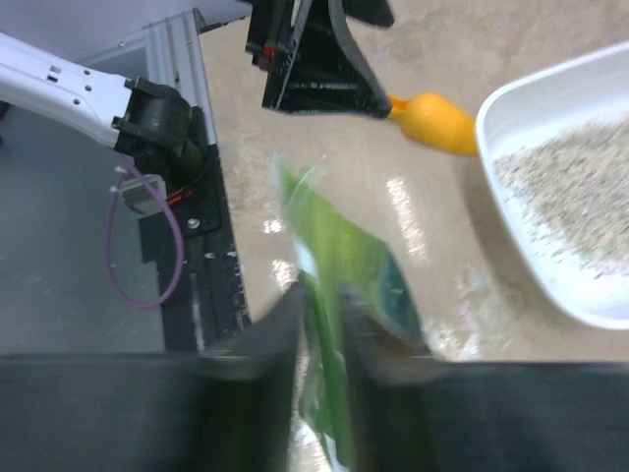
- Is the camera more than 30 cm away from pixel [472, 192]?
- Yes
